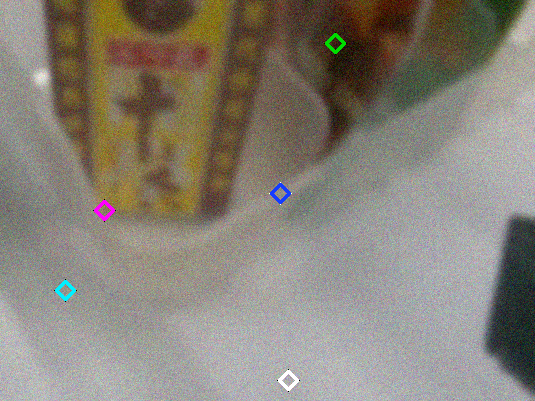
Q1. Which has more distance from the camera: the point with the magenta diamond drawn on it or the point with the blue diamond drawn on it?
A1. The point with the magenta diamond drawn on it.

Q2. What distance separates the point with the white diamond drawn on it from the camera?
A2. Roughly 19.4 centimetres.

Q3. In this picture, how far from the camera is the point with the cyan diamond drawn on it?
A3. Maybe 20.1 centimetres.

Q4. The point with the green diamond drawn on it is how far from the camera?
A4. 19.3 centimetres, roughly.

